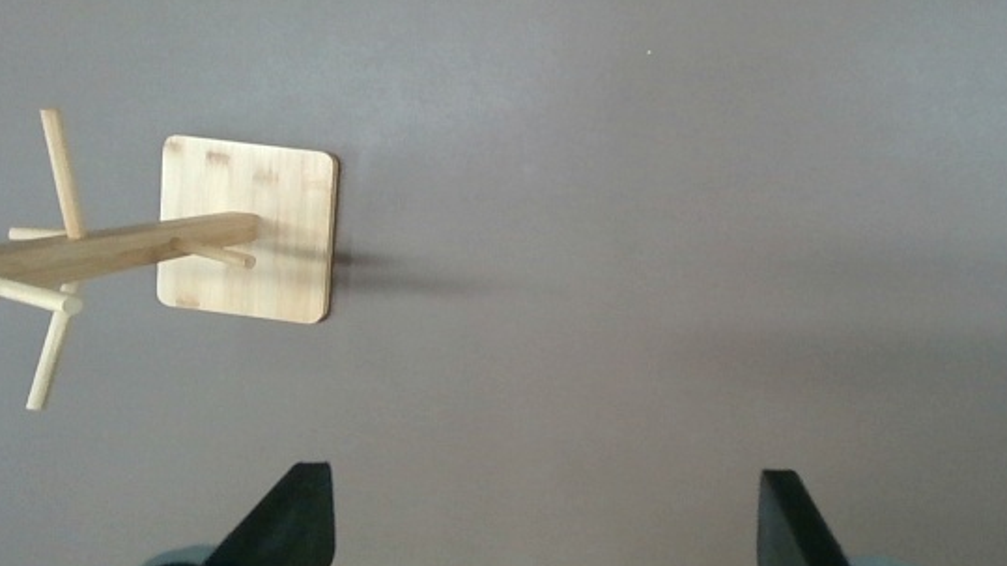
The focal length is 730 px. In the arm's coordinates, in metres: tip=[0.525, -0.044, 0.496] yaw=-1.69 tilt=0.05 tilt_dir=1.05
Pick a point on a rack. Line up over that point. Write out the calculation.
Rack: pixel (129, 249)
Spot straight below the gripper: (606, 265)
Offset right in the picture ≈ -0.312 m
Offset up in the picture ≈ 0.036 m
Picture right, in the arm's axes = (cos(yaw), sin(yaw)) = (cos(-1.69), sin(-1.69)) = (-0.119, -0.993)
Picture up, in the arm's axes = (-sin(yaw), cos(yaw)) = (0.993, -0.119)
Move = offset right × picture right + offset up × picture up = -0.312 × (-0.119, -0.993) + 0.036 × (0.993, -0.119) = (0.073, 0.306) m
Target = tip + move = (0.525, -0.044) + (0.073, 0.306) = (0.598, 0.262) m
Length of the move = √(0.073² + 0.306²) = 0.315 m
Lined up before the move (within 0.02 m)? 0.315 ≥ 0.02, so no
